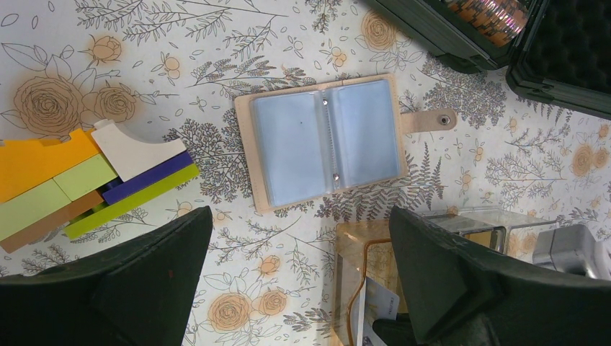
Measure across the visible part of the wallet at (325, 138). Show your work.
True span: about 19.9 cm
Opposite edges: (245, 155), (454, 112)
Span in the image = sqrt((454 - 245)^2 + (155 - 112)^2) = 213 px
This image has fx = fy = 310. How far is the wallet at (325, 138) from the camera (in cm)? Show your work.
Depth = focal length * true span / span in the image = 310 * 19.9 / 213 = 29.0 cm
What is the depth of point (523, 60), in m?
0.289
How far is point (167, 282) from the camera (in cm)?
10.0
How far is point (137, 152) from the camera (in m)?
0.213
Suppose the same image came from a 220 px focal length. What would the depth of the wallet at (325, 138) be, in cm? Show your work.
Depth = focal length * true span / span in the image = 220 * 19.9 / 213 = 20.6 cm
